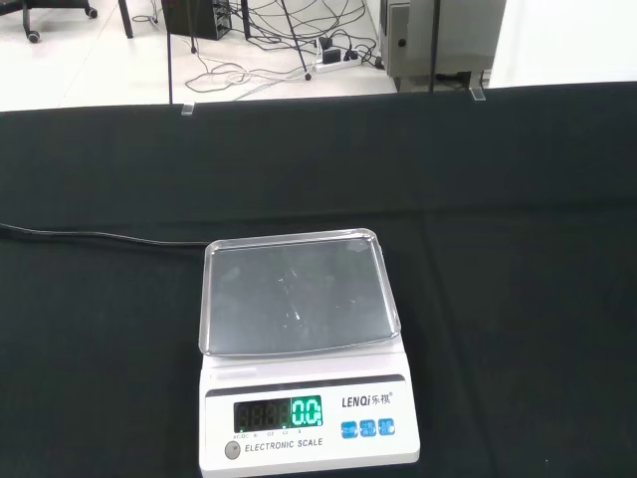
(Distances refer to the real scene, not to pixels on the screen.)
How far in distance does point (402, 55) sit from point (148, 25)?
1.562 meters

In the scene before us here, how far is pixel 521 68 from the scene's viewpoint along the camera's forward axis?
1.681m

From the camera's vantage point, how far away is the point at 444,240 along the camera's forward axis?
2.493ft

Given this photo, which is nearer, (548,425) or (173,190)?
(548,425)

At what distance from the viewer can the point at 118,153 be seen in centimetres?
92.2

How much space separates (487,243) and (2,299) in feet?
1.877

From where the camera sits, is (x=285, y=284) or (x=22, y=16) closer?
(x=285, y=284)

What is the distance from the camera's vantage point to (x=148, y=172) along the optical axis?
0.884 meters

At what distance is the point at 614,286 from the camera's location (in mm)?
696

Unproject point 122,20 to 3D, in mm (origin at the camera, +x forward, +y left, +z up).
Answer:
(3216, 1039, 1153)

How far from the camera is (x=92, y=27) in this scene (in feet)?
10.893

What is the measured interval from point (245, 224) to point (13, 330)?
290 millimetres

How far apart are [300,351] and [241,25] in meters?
3.121

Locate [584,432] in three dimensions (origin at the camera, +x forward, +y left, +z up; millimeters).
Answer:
(555, -238, -175)

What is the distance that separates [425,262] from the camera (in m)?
0.730

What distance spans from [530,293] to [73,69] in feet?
9.194

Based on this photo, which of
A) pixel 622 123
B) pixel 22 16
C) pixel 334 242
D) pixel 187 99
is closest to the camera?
pixel 334 242

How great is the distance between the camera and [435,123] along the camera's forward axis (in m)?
0.980

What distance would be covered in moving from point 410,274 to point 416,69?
6.637 feet

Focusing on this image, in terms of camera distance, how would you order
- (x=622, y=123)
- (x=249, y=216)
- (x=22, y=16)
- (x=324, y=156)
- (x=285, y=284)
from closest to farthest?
(x=285, y=284), (x=249, y=216), (x=324, y=156), (x=622, y=123), (x=22, y=16)

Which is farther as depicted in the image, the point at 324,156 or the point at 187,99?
the point at 187,99

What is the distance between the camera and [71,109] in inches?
40.47

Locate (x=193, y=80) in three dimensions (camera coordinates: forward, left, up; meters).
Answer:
(2.880, 0.602, 0.755)
